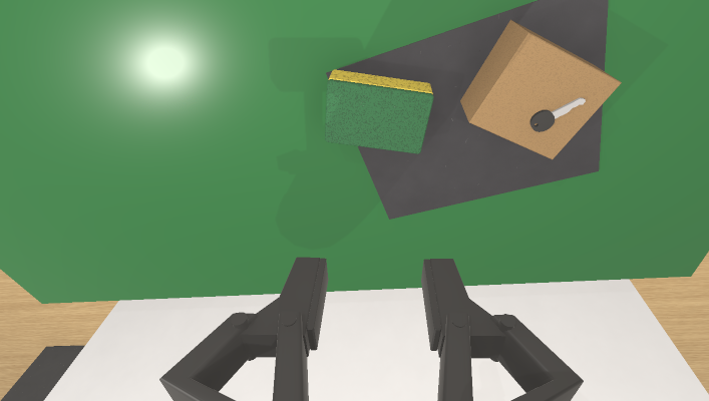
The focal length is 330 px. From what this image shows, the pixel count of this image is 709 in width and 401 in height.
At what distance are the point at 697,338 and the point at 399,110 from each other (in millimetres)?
2608

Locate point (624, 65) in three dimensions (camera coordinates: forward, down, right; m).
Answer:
(0.321, -0.142, 0.286)

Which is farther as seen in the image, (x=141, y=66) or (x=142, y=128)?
(x=142, y=128)

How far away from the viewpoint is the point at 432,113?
1.234 ft

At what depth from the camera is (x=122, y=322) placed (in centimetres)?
84.2

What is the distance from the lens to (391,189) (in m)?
0.452

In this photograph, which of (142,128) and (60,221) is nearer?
(142,128)

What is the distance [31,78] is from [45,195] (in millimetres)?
194

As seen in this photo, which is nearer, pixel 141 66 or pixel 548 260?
pixel 141 66

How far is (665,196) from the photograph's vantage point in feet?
1.371

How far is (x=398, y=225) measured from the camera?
1.627 ft

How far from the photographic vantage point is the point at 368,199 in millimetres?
471

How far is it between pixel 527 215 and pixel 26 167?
696mm

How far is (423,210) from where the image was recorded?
1.541 feet

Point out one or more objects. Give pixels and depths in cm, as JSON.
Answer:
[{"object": "key", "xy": [550, 117], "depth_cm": 30.3}, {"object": "box", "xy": [534, 87], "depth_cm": 29.0}, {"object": "sponge", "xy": [377, 111], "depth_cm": 34.3}]

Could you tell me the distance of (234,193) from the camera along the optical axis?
0.487 m

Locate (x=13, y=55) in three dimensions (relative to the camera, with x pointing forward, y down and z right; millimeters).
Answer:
(389, -159, -367)

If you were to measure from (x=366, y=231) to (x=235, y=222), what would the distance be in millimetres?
199
